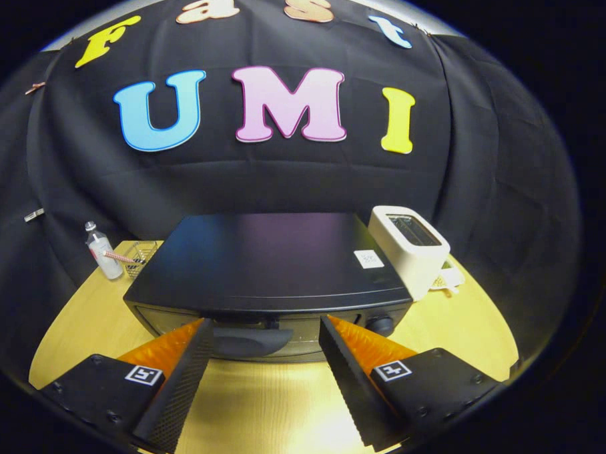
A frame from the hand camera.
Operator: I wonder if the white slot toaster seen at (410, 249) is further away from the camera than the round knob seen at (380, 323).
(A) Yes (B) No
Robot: A
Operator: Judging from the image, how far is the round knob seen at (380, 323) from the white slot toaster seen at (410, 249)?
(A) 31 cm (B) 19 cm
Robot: B
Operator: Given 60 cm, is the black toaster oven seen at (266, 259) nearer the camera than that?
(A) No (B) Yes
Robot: B
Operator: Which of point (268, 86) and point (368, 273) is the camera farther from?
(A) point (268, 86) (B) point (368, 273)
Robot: A
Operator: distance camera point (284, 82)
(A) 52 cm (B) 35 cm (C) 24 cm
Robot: A
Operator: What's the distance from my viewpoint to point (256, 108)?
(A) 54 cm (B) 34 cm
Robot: A
